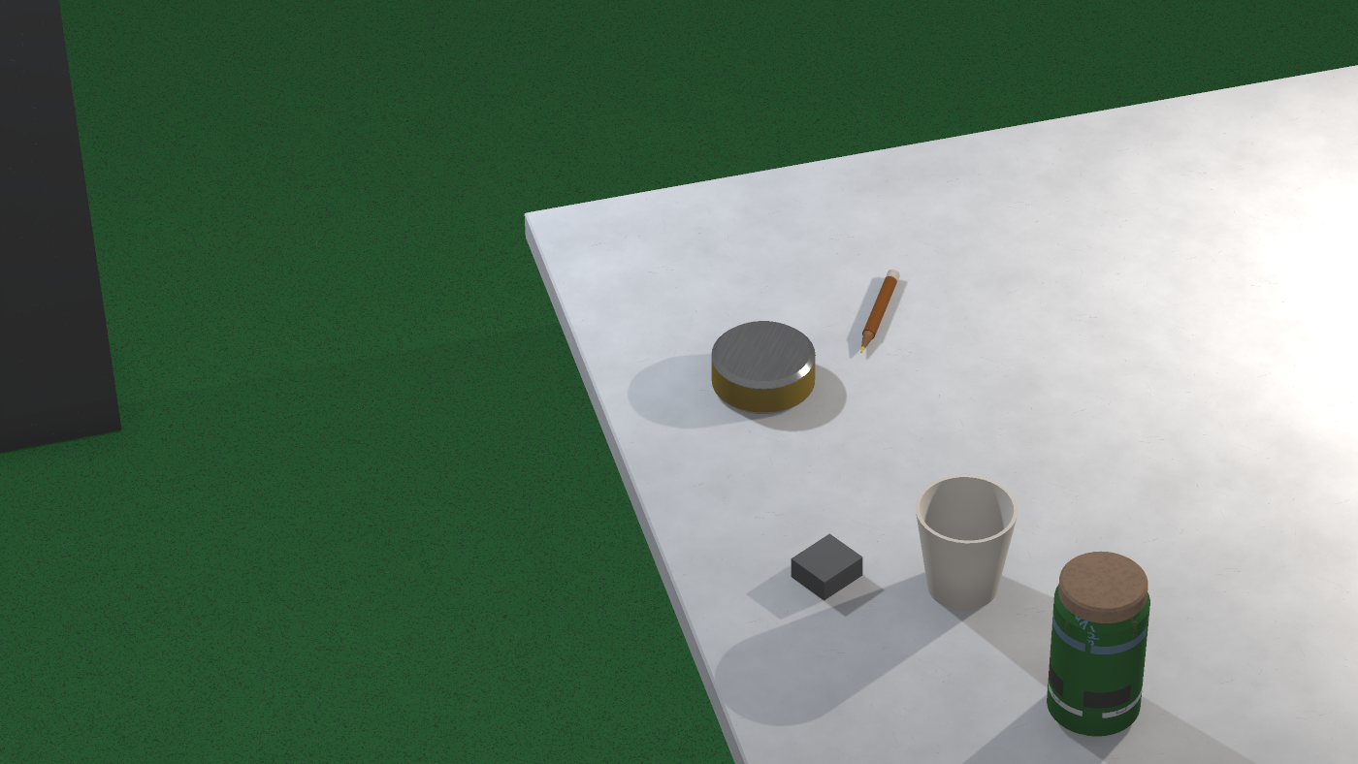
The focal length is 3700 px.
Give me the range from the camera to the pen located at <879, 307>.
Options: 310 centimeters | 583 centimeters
310 centimeters
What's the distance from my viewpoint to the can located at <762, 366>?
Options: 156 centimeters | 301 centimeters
301 centimeters
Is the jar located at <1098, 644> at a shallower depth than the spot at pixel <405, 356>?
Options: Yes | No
Yes
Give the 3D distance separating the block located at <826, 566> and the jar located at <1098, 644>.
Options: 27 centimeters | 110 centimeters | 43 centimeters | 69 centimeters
27 centimeters
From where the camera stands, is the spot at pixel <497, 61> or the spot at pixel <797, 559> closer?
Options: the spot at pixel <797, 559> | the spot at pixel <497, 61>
the spot at pixel <797, 559>
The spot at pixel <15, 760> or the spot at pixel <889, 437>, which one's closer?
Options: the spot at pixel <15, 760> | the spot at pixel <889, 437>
the spot at pixel <889, 437>
